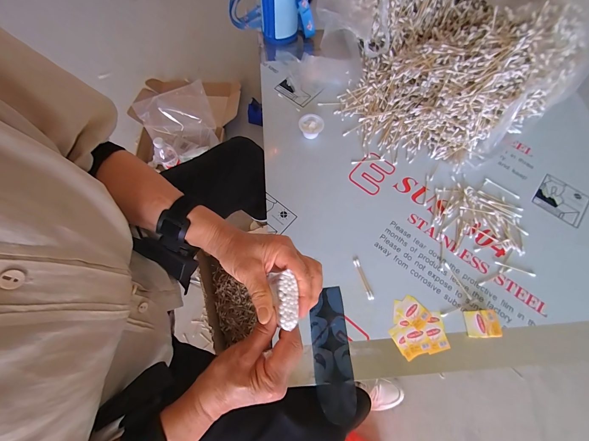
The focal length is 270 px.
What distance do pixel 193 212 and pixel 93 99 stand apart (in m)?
0.150

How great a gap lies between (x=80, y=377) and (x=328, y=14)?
742 millimetres

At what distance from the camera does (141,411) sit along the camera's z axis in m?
0.266

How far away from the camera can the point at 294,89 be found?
648mm

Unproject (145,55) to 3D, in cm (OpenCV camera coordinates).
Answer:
(-92.8, -103.1, 166.1)

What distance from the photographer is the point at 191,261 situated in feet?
1.102

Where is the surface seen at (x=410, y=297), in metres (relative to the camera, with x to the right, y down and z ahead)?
(0.204, 0.135, 0.468)

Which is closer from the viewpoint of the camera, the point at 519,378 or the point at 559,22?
the point at 559,22

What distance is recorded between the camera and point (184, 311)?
85.8 centimetres

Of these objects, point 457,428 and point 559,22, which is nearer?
point 559,22

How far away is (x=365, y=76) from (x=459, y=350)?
0.605 meters

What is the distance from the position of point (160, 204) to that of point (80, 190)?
3.54 inches

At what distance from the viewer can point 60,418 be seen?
17.4cm

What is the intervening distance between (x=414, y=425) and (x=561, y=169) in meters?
0.826

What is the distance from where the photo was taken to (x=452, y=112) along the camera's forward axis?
516 millimetres

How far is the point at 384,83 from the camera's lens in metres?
0.609

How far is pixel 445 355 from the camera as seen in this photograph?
434 mm

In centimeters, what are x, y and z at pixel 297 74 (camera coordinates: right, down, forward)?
(0.9, -36.3, 66.0)

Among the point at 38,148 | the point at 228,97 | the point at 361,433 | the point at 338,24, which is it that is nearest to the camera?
the point at 38,148

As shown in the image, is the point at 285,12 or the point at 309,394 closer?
the point at 309,394

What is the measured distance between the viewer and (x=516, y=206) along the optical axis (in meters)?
0.532

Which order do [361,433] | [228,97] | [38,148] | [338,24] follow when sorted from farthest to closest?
[228,97]
[361,433]
[338,24]
[38,148]

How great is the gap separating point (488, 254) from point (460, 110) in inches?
11.06
